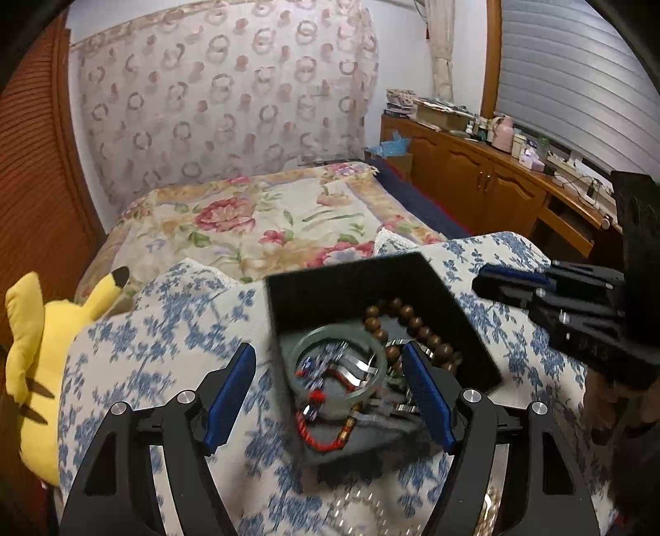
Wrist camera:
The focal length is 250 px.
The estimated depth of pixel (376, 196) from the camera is 104.6cm.
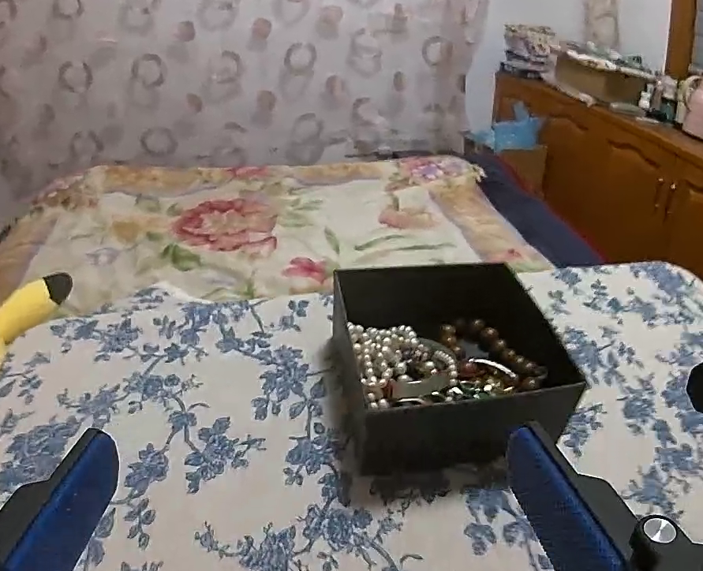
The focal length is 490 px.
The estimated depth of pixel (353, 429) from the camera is 28.1cm.
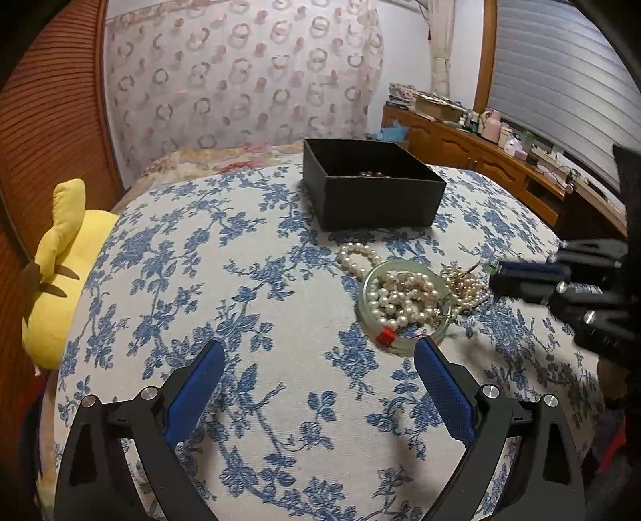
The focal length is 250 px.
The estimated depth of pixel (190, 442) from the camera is 9.8cm.
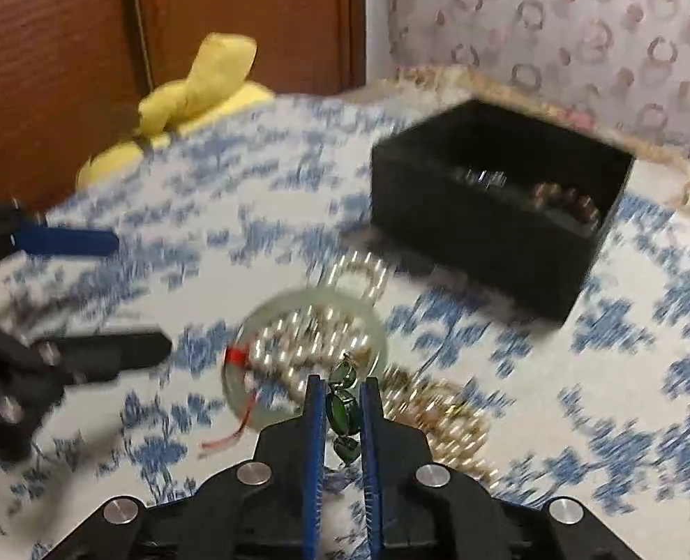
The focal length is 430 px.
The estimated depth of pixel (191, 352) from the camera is 19.8cm.
